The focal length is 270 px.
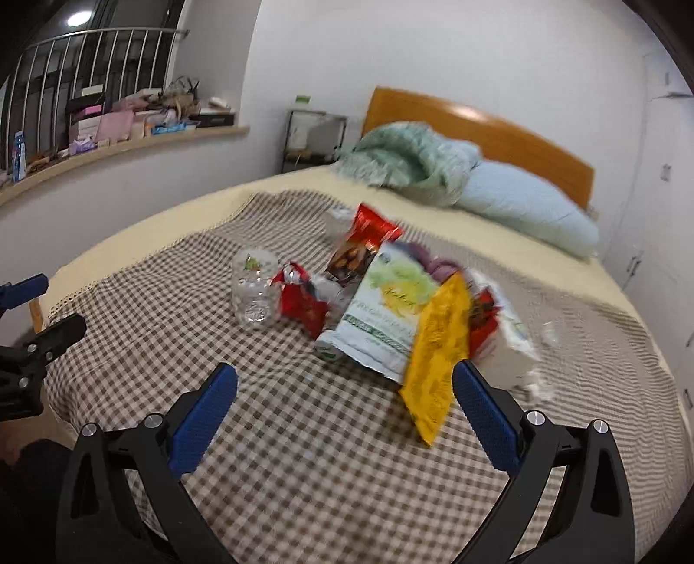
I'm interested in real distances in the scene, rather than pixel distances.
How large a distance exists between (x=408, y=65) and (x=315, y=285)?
1949mm

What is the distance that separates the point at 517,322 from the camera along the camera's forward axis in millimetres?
325

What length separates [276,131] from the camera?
161.6 cm

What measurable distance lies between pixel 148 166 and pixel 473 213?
153.4cm

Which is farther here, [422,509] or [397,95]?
[397,95]

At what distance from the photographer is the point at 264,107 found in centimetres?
139.8

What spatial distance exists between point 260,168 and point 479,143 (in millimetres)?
1508

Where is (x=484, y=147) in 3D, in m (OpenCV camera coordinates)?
(0.926, -0.934, 1.419)

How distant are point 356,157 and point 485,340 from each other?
3.362 feet

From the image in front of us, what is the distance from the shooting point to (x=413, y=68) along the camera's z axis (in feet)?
4.46

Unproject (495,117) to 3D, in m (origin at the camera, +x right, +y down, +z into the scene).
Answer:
(1.013, -1.147, 1.311)

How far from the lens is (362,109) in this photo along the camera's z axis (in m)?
1.63

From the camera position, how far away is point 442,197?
98.5 cm

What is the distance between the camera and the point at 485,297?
30.2 cm

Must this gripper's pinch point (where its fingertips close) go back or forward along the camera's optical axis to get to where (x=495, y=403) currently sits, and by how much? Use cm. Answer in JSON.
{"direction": "back", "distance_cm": 5.4}

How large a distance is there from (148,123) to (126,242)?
896 mm

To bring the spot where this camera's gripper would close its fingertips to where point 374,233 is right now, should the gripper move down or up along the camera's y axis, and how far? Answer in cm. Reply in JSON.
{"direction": "up", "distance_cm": 12.0}

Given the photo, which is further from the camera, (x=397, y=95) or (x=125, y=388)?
(x=397, y=95)

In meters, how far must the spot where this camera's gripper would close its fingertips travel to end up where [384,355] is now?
0.14

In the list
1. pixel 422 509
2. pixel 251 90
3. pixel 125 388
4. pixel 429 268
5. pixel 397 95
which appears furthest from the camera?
pixel 397 95

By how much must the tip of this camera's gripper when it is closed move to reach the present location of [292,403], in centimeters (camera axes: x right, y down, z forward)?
(-5.0, 7.1, 10.1)

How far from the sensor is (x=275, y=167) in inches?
71.19

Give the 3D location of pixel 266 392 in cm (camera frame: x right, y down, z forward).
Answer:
(-7.5, 10.0, 23.5)

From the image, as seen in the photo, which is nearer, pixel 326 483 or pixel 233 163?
pixel 326 483

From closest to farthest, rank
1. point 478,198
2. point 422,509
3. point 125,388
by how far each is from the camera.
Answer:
point 422,509, point 125,388, point 478,198

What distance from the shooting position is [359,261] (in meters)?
0.39

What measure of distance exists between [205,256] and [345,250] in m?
0.24
